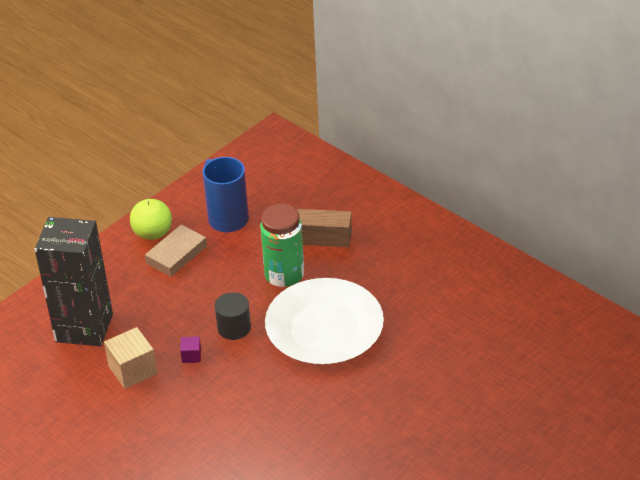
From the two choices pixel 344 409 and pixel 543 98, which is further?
pixel 543 98

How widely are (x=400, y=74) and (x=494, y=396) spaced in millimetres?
663

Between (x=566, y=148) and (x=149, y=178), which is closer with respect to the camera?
(x=566, y=148)

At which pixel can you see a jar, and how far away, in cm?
[282,245], 239.2 cm

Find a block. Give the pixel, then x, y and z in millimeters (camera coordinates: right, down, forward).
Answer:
[326,227], at (10, -20, 2497)

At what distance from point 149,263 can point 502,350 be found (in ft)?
1.925

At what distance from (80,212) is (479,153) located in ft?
5.038

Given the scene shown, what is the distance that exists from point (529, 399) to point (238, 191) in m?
0.587

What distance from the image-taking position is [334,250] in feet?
8.262

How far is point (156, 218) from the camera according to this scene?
98.84 inches

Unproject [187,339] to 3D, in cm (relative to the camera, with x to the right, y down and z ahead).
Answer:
(-20.0, 15.0, 234.8)

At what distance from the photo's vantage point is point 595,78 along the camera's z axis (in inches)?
92.91

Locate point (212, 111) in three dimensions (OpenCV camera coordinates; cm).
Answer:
(-28.9, -34.6, 418.6)

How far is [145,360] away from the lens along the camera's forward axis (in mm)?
2304

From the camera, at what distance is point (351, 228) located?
2.540m

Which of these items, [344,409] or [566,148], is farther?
[566,148]

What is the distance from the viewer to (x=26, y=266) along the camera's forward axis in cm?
377.4

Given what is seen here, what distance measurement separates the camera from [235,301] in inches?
93.29

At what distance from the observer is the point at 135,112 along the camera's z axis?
13.762ft
